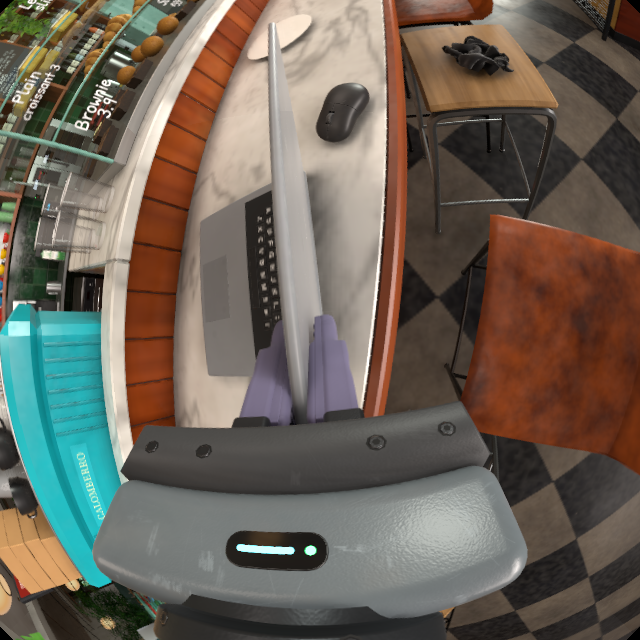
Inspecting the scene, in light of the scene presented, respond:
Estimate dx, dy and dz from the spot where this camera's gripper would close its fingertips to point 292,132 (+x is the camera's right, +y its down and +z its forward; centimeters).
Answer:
(-1.5, -16.2, 2.6)

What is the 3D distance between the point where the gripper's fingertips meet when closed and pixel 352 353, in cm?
16.8

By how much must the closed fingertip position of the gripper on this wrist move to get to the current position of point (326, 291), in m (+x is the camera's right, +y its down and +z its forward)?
(0.015, -0.046, 0.176)

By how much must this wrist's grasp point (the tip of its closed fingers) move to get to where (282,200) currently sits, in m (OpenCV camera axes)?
(-0.007, -0.057, -0.057)

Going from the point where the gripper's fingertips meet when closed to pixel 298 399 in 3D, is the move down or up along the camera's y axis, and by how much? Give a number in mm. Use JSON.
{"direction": "down", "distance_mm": 17}

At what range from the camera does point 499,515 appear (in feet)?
0.107

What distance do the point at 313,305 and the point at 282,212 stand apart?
10.9cm

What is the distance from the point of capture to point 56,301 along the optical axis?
1562 millimetres

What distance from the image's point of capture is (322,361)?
0.107 m

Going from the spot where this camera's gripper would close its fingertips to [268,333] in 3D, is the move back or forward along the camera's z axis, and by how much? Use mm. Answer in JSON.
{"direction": "forward", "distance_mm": 198}

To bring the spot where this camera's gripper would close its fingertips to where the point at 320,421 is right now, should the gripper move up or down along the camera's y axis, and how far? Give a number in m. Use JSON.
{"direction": "down", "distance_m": 0.021}

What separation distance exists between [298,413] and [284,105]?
0.171 metres

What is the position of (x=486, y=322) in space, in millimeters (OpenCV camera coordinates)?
(266, 4, 371)

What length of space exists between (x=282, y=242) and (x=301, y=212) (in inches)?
3.99

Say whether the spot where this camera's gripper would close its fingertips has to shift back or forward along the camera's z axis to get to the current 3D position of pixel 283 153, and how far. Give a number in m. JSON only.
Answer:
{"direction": "back", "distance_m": 0.052}

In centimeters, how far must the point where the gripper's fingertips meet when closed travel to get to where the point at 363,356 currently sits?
16.7

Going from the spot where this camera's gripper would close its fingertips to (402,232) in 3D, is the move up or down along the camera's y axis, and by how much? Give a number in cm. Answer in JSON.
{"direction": "up", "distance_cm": 11.8}

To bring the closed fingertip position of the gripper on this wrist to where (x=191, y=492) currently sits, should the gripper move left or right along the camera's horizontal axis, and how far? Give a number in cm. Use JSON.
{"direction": "left", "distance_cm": 2.2}

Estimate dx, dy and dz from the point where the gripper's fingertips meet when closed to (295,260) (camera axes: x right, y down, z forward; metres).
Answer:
(-0.003, -0.035, -0.046)

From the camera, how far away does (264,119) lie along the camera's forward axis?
388mm
